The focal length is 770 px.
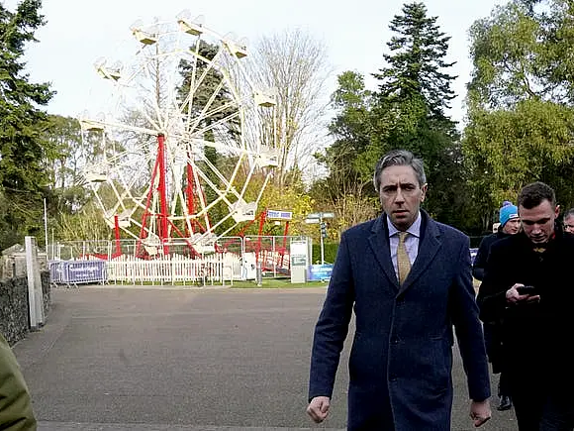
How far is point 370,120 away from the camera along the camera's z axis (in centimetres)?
5582

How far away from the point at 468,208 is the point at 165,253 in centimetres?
2359

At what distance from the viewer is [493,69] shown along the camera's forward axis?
124ft

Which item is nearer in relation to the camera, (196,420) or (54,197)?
(196,420)

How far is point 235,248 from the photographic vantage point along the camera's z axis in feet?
123

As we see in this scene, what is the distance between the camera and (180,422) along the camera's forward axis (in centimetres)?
713

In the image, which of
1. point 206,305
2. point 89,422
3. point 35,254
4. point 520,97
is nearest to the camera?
point 89,422

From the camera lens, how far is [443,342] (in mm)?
3438

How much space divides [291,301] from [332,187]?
97.9 feet

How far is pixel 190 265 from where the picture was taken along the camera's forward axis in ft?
105

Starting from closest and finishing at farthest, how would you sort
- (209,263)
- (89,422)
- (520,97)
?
1. (89,422)
2. (209,263)
3. (520,97)

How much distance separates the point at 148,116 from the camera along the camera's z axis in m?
37.4

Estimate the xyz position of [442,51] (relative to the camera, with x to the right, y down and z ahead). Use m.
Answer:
(11.73, -12.37, 58.23)

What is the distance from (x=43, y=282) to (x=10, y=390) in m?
16.2

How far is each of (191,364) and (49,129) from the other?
110 feet

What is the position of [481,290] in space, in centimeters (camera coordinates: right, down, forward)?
(115, 45, 459)

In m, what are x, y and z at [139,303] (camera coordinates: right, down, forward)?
(-4.19, 2.49, 21.87)

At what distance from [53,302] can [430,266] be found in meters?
19.8

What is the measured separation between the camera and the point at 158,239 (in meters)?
35.8

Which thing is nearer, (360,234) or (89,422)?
(360,234)

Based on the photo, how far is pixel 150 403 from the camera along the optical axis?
26.2 ft

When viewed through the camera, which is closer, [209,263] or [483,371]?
[483,371]

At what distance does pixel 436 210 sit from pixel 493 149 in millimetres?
15883
